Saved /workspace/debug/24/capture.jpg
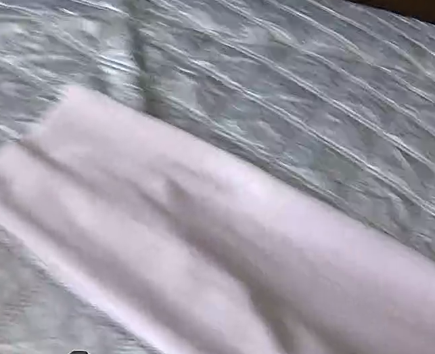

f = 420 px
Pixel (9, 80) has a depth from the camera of 234 millimetres.
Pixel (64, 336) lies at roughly 161 millimetres from the camera.
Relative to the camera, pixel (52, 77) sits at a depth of 243 millimetres.
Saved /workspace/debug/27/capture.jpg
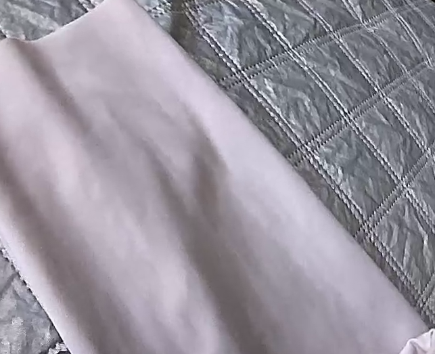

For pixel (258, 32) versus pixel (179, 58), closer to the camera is pixel (179, 58).
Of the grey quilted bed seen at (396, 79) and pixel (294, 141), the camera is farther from the grey quilted bed seen at (396, 79).
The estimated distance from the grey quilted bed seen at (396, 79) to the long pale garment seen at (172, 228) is 234 millimetres.
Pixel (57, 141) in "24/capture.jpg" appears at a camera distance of 215 millimetres.
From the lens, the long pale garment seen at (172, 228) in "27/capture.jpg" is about 164 millimetres away.
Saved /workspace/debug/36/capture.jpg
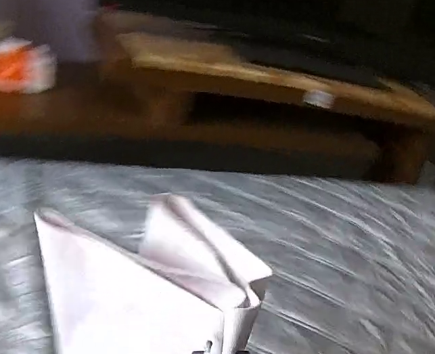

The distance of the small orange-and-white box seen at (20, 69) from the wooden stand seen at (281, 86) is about 530 millimetres.
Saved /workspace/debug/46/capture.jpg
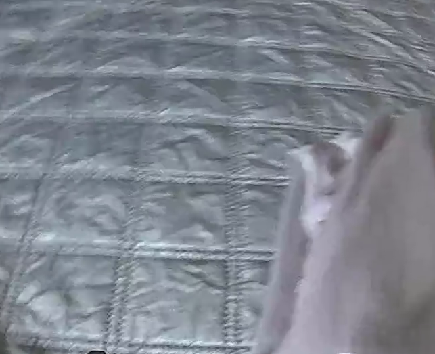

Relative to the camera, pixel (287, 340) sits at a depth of 179 millimetres.
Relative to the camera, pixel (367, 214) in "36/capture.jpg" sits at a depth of 557 millimetres.
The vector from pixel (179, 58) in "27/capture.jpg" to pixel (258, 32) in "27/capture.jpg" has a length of 72 millimetres.
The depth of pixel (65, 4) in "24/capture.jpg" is 288 millimetres.
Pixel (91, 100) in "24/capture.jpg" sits 237 millimetres from the camera.
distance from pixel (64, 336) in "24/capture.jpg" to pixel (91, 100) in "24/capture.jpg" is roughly 129 millimetres
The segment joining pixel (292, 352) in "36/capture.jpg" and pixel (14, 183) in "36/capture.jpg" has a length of 329 millimetres.
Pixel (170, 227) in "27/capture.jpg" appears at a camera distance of 164 millimetres.
